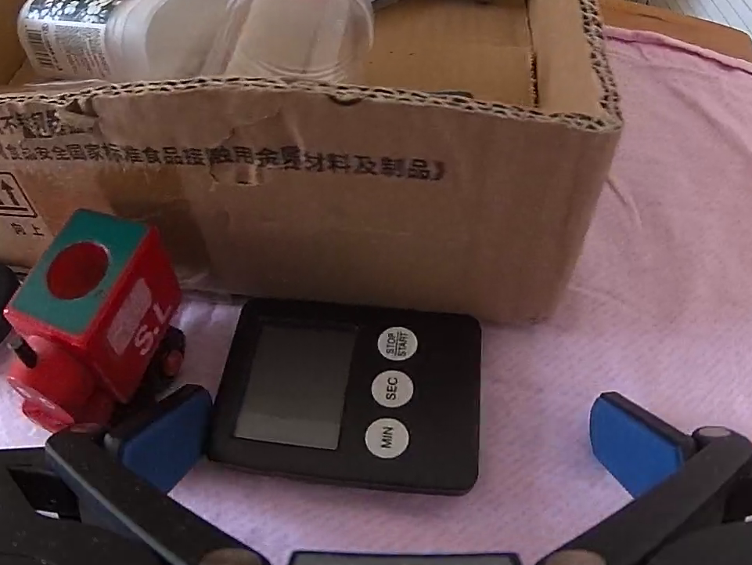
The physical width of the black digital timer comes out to 6.9 centimetres.
